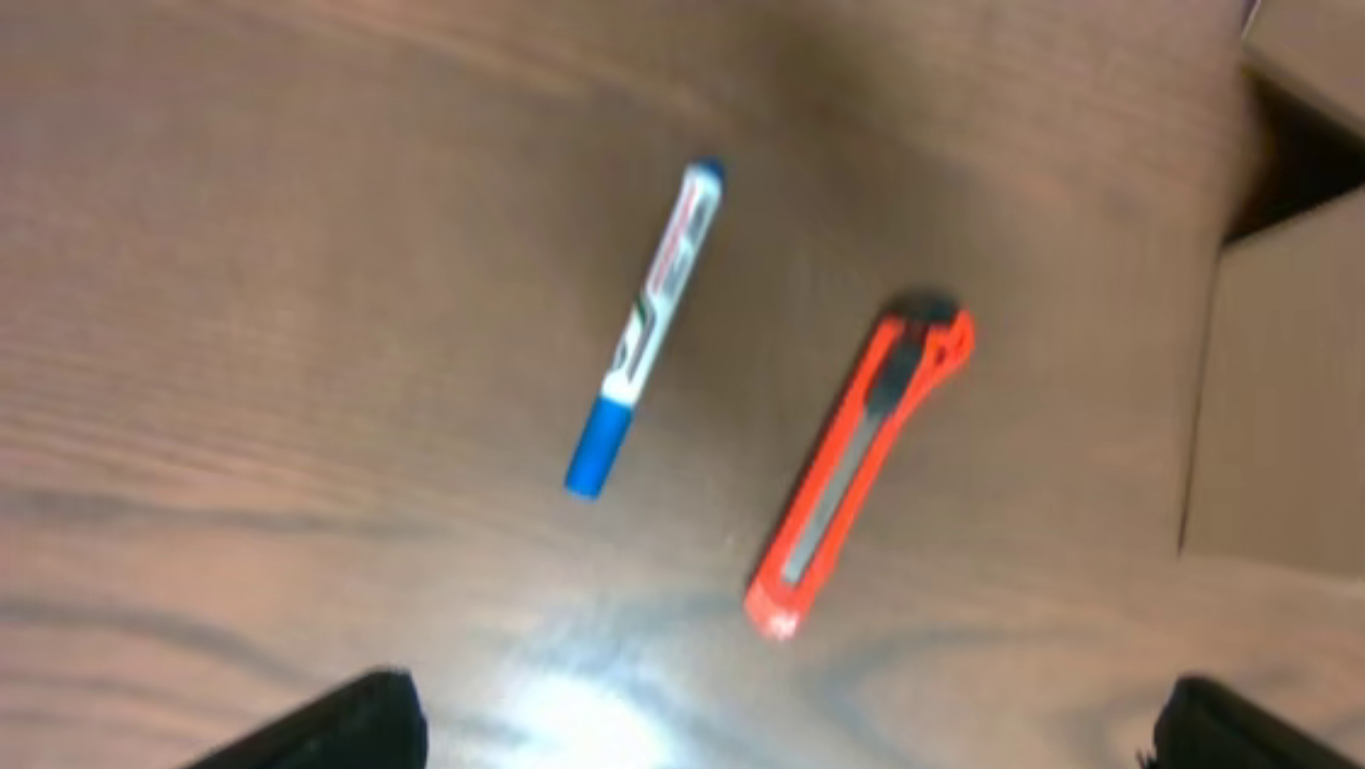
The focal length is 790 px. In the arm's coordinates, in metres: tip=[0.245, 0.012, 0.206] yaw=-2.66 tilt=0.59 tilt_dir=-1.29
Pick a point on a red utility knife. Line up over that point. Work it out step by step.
Red utility knife: at (917, 350)
Going straight down, the gripper lands at: (704, 585)
Gap right in the image ≈ 0.081 m
Gap up in the image ≈ 0.094 m
Image right, in the arm's axes = (cos(yaw), sin(yaw)) = (cos(-2.66), sin(-2.66)) = (-0.886, -0.463)
Image up, in the arm's axes = (-sin(yaw), cos(yaw)) = (0.463, -0.886)
Move = gap right × image right + gap up × image up = 0.081 × (-0.886, -0.463) + 0.094 × (0.463, -0.886) = (-0.028, -0.121) m
Goal = tip + move = (0.245, 0.012) + (-0.028, -0.121) = (0.217, -0.109) m
Length of the move = √((-0.028)² + (-0.121)²) = 0.124 m
Lined up before moving (within 0.02 m)? 0.124 ≥ 0.02, so no
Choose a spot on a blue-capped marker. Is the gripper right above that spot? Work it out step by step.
Blue-capped marker: at (655, 306)
Going straight down, the gripper lands at: (704, 585)
Gap right in the image ≈ -0.022 m
Gap up in the image ≈ 0.106 m
Image right, in the arm's axes = (cos(yaw), sin(yaw)) = (cos(-2.66), sin(-2.66)) = (-0.886, -0.463)
Image up, in the arm's axes = (-sin(yaw), cos(yaw)) = (0.463, -0.886)
Move = gap right × image right + gap up × image up = -0.022 × (-0.886, -0.463) + 0.106 × (0.463, -0.886) = (0.069, -0.084) m
Goal = tip + move = (0.245, 0.012) + (0.069, -0.084) = (0.314, -0.072) m
Length of the move = √(0.069² + (-0.084)²) = 0.109 m
Lined up (within 0.02 m)? 0.109 ≥ 0.02, so no
